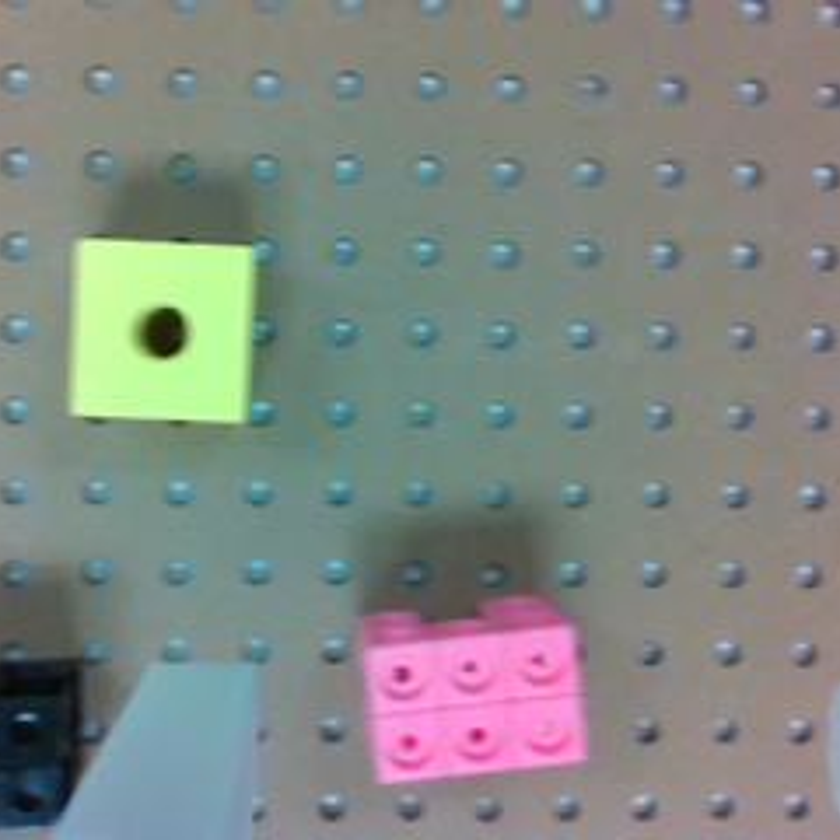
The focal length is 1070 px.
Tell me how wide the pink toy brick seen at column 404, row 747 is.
0.8 inches.

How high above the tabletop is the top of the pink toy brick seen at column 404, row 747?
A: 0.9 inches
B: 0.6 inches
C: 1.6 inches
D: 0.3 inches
C

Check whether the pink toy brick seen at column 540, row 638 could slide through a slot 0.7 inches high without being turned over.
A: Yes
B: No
B

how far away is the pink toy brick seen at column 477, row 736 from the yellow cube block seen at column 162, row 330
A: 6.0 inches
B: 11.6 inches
A

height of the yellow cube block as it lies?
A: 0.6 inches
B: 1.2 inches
B

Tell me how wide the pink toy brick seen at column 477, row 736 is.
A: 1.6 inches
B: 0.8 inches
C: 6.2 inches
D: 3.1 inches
B

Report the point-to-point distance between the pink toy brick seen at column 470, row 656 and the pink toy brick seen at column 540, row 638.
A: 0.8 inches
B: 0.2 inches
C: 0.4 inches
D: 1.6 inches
A

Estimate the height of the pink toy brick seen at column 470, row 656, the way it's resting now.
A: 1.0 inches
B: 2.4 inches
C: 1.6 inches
C

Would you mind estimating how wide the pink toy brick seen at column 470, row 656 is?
0.7 inches.

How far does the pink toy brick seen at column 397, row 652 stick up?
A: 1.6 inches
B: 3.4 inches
A

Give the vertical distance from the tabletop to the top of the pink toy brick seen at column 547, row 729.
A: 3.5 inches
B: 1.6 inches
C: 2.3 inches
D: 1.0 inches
B

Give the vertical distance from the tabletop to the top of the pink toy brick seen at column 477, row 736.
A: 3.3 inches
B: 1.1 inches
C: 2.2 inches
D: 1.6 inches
D

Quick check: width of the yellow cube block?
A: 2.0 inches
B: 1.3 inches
A

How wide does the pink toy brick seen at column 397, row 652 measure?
0.8 inches.

